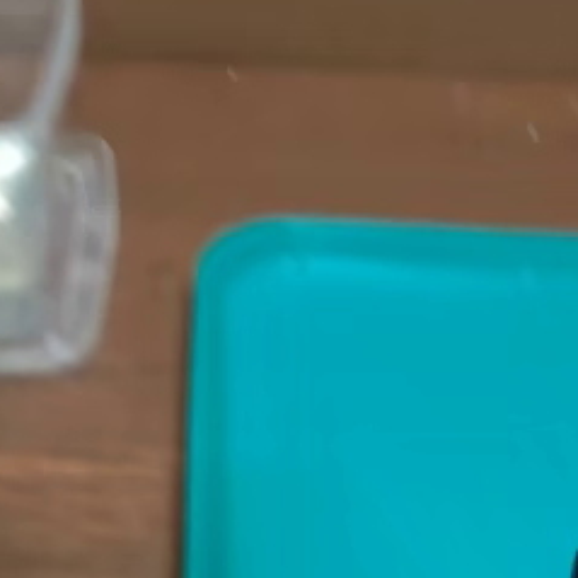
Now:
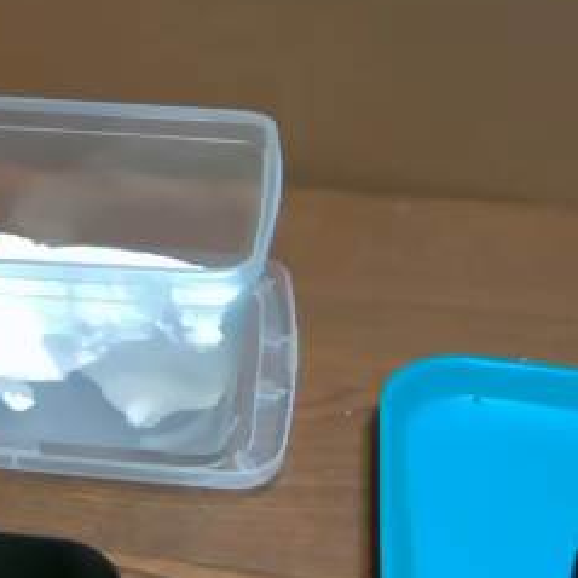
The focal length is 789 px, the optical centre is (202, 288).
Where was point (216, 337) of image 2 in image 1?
[1, 207]
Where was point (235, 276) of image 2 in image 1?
[19, 138]
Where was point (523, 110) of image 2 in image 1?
out of view
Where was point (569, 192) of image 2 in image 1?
[399, 55]
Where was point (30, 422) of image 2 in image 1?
out of view
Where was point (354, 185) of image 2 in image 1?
[185, 56]
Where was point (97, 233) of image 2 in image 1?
out of view
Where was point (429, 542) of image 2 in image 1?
[244, 406]
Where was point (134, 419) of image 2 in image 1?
out of view
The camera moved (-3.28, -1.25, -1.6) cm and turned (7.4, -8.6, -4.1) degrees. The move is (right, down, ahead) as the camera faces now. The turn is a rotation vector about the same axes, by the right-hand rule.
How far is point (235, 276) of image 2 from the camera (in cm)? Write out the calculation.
Same point in image 1: (19, 138)
Lens distortion: small
Without the rotation = (19, 138) rotated by (-7.4, 8.6, 4.1) degrees = (150, 236)
Disparity in x = 150 − 235 = -85 px
Pixels from centre = 150 − 202 = -52 px
Depth = (focal length × move right − pixels from centre × move ahead) / disparity = (789 × (-3.28) − (-52) × (-1.6)) / (-85) = (-2587.92 − 83.2) / (-85) = -2671.12 / (-85) = 31.4 cm
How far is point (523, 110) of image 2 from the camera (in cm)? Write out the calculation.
Same point in image 1: out of view, so can't triangulate
Depth by eye ≈ 56.9 cm
